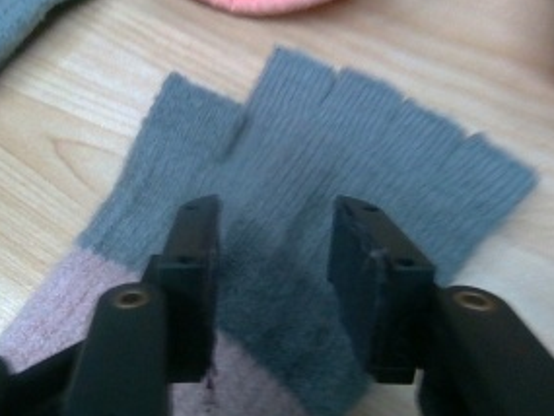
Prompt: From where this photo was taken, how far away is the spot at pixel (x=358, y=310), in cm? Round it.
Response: 8 cm

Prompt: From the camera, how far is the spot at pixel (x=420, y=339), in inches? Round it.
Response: 3 in

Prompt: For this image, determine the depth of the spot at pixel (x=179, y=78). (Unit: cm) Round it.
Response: 14 cm

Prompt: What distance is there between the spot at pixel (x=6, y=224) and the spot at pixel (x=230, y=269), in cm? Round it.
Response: 8 cm

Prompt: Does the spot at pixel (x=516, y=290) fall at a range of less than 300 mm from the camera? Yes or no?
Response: yes

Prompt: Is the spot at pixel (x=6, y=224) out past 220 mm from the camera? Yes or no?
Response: no

